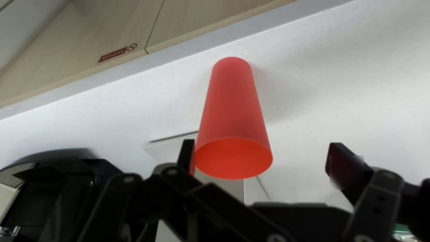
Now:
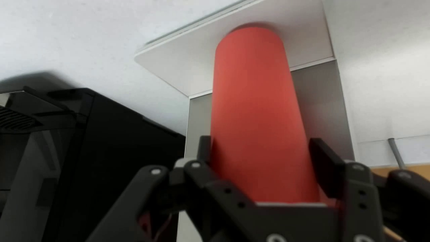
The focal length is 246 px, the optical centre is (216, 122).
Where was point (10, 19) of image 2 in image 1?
[84, 124]
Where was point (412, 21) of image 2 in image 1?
[272, 144]
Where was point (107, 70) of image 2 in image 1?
[122, 150]
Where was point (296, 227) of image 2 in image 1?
on the gripper
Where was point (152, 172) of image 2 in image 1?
on the gripper
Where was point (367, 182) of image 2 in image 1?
on the gripper
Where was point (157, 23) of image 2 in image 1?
[159, 133]
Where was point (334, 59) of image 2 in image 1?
hidden
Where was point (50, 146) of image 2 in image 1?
[76, 194]
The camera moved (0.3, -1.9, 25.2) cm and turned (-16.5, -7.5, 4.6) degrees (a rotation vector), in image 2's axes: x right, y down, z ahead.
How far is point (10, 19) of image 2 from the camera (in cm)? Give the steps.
Same point in image 1: (84, 124)
Lens distortion: small
Without the rotation = (84, 124) rotated by (16.5, 7.5, -4.6) degrees = (117, 63)
Disparity in x = 117 - 10 = 107 px
Pixels from centre = 117 - 216 = -99 px
Depth = (focal length * move right - pixels from centre * move ahead) / disparity = (246 * 0.3 - (-99) * 25.2) / 107 = (73.8 - (-2494.8)) / 107 = 2568.6 / 107 = 24.0 cm
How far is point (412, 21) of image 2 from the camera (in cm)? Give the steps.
Same point in image 1: (272, 144)
Lens distortion: small
Without the rotation = (272, 144) rotated by (16.5, 7.5, -4.6) degrees = (307, 66)
Disparity in x = 307 - 412 = -105 px
Pixels from centre = 307 - 216 = 91 px
Depth = (focal length * move right - pixels from centre * move ahead) / disparity = (246 * 0.3 - 91 * 25.2) / (-105) = (73.8 - 2293.2) / (-105) = -2219.4 / (-105) = 21.1 cm
